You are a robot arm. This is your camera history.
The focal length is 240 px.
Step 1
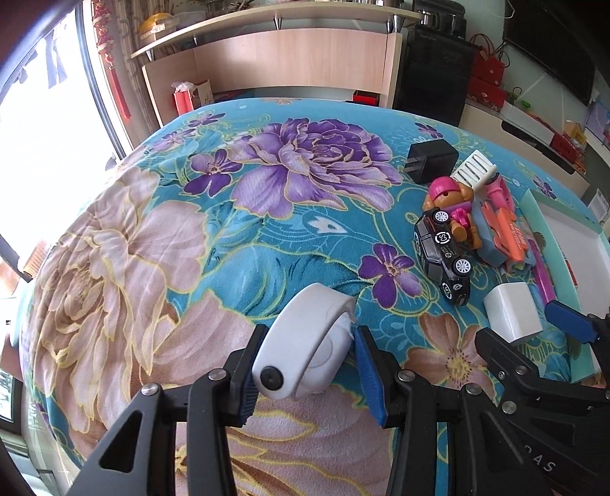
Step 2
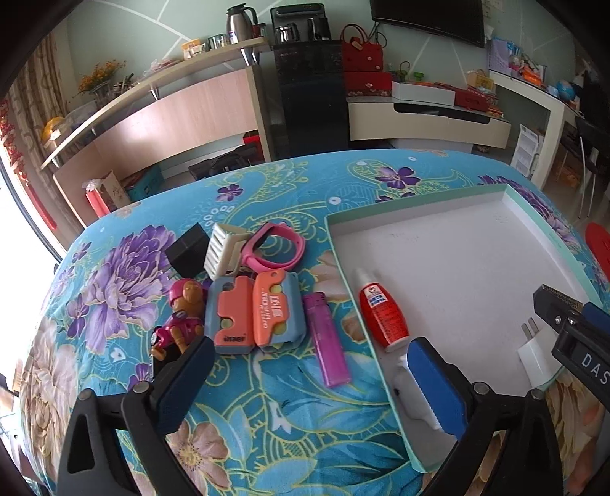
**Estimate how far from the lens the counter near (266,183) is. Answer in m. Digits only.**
0.321

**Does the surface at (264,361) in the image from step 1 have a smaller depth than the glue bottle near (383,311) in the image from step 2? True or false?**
True

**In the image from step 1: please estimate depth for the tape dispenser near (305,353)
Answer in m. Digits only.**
0.077

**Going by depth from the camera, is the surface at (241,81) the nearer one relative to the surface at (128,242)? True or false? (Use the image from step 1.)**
False

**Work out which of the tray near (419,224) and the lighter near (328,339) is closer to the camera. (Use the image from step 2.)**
lighter

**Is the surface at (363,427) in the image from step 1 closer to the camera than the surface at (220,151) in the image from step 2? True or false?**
True

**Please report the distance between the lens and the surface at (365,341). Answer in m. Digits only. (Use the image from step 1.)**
0.097

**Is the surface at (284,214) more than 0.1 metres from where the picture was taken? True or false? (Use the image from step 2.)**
True

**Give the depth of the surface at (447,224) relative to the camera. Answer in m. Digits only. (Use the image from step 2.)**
0.235

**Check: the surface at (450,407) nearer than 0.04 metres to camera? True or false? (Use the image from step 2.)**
False

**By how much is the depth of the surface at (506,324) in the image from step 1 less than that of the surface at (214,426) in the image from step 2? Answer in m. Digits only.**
0.029

